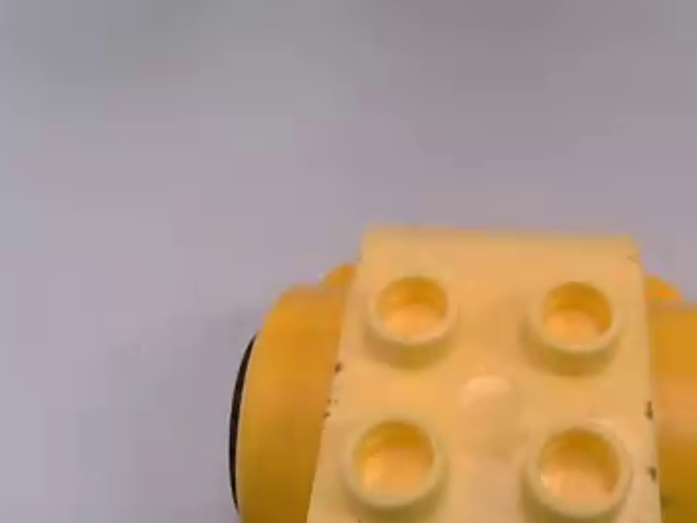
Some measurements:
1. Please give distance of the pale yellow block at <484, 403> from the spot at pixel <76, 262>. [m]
roughly 0.095 meters
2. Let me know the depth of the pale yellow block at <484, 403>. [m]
That's 0.074 meters.
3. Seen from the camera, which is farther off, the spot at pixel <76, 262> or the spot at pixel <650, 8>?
The spot at pixel <650, 8> is more distant.
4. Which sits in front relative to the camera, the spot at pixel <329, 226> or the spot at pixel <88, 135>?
The nearer one is the spot at pixel <329, 226>.
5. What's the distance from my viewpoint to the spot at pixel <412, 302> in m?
Looks like 0.082 meters.
